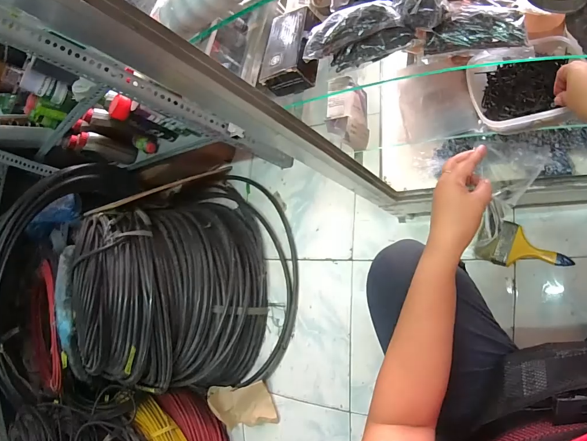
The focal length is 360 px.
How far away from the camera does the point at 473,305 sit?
404 millimetres

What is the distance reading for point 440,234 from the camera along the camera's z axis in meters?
0.35

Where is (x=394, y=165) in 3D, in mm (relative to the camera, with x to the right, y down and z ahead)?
(213, -118, 736)

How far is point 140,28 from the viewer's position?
0.25 metres

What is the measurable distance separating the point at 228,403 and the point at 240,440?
0.18 meters

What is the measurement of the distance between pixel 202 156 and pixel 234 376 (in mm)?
749

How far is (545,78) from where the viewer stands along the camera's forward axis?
1.237ft

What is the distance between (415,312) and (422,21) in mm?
311

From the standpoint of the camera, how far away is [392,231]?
0.86 m

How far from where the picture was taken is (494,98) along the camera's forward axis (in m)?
0.43

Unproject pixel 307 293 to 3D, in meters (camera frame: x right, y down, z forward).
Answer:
(0.037, 0.205, 1.001)

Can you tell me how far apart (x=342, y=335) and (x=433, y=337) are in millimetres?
590

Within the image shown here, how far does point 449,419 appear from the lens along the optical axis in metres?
0.37

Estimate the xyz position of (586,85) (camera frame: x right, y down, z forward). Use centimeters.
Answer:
(29.2, -15.2, 26.1)

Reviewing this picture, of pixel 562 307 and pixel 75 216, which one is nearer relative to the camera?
pixel 562 307

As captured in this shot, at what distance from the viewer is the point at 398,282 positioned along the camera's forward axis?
448 mm

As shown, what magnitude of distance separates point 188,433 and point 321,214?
84.8 cm

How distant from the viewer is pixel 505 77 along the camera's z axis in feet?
1.37

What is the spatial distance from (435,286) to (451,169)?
141 mm
